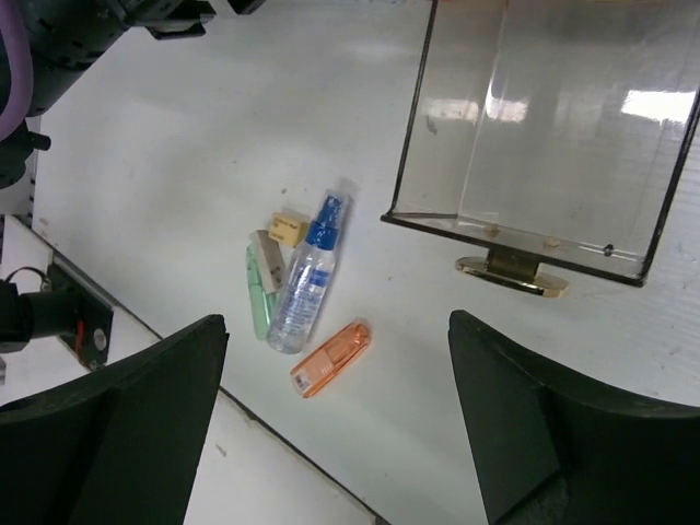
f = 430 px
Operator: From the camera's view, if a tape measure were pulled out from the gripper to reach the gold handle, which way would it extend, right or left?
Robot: right
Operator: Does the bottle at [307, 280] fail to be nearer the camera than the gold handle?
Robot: yes
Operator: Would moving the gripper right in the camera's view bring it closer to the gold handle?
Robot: yes
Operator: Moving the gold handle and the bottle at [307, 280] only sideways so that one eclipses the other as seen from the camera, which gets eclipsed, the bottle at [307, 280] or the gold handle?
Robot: the bottle
